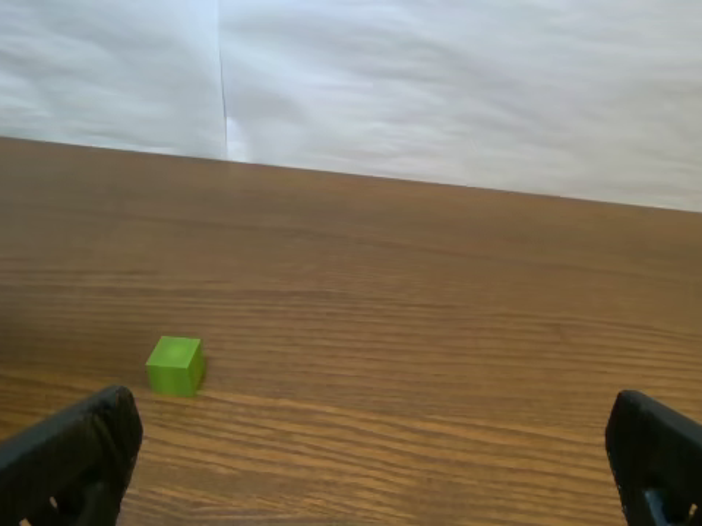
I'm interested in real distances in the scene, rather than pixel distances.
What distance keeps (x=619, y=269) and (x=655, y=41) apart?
25.6cm

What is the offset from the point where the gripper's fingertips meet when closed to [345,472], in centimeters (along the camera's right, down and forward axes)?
(-0.7, 8.8, 17.3)

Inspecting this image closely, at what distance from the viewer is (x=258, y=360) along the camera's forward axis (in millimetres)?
344

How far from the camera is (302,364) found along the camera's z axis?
34.2cm

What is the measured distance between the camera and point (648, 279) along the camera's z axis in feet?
1.52

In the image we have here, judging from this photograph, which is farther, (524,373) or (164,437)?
(524,373)

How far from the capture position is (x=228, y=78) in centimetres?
58.6

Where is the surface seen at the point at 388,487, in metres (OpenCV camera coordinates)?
(0.021, 0.125, 0.265)

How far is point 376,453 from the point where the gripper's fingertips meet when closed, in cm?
20.2

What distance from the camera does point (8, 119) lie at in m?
0.65

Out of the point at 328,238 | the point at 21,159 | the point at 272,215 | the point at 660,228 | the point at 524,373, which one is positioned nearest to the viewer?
the point at 524,373

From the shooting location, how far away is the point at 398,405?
1.034 ft

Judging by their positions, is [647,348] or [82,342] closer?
[82,342]

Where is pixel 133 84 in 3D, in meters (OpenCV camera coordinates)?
(-0.269, -0.223, 0.606)

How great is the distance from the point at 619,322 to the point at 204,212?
1.381 ft

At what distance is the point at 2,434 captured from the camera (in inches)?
11.06

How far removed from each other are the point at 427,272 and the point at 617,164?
1.065ft

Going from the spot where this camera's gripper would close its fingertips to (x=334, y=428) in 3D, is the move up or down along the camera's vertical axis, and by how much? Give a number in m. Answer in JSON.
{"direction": "down", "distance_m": 0.072}

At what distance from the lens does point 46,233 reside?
468 mm

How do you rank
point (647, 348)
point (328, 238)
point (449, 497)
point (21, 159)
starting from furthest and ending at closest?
point (21, 159) → point (328, 238) → point (647, 348) → point (449, 497)

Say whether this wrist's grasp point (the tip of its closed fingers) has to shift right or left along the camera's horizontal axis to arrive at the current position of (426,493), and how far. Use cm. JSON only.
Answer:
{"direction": "right", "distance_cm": 3.8}

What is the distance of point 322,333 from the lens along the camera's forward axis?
1.216 ft

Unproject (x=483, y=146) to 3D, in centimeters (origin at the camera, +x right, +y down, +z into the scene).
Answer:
(16.7, -14.6, 59.7)

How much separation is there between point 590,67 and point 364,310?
390 mm

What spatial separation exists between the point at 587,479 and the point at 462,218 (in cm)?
32.9

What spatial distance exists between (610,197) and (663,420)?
61.5 cm

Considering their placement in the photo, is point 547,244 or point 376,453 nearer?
point 376,453
